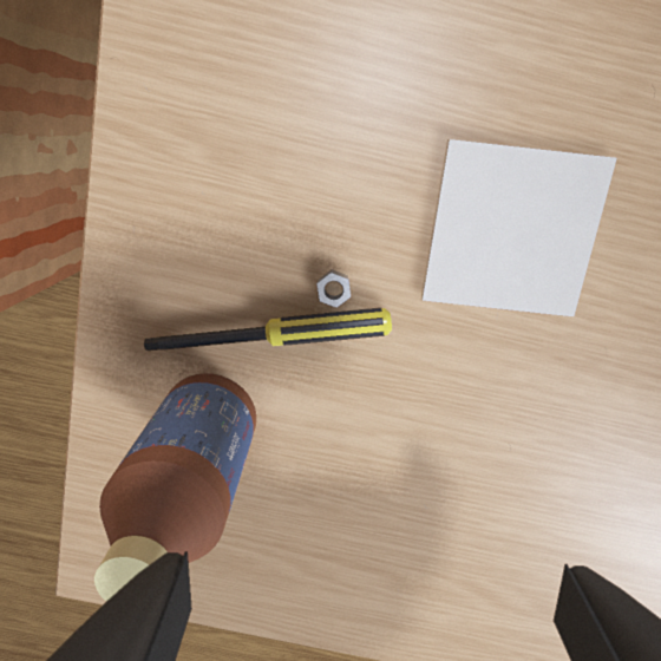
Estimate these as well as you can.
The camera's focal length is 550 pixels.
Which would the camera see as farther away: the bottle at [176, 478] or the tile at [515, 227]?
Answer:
The tile
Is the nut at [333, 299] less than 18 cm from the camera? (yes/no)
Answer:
No
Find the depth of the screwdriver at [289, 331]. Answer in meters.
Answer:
Around 0.338 m
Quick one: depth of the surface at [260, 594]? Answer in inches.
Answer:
Around 17.1 in
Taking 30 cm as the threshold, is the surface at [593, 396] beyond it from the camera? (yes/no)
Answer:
Yes
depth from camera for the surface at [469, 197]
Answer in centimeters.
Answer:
Around 31.8 cm
